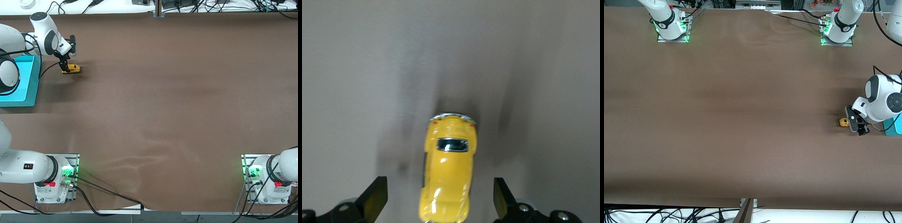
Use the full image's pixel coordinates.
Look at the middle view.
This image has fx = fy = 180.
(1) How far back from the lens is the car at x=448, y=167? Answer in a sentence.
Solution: The car at x=448, y=167 appears at a camera distance of 142 millimeters.
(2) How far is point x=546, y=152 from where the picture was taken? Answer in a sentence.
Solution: The distance between the camera and point x=546, y=152 comes out to 188 millimeters.
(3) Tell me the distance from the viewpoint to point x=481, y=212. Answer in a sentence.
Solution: Looking through the camera, point x=481, y=212 is about 192 millimeters away.
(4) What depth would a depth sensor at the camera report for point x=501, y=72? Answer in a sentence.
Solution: Relative to the camera, point x=501, y=72 sits at a depth of 174 millimeters.
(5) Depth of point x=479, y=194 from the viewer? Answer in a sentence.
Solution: From the viewpoint of this photo, point x=479, y=194 is 189 millimeters away.
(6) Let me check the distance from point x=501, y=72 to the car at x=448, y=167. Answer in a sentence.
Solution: As the crow flies, point x=501, y=72 to the car at x=448, y=167 is 102 millimeters.
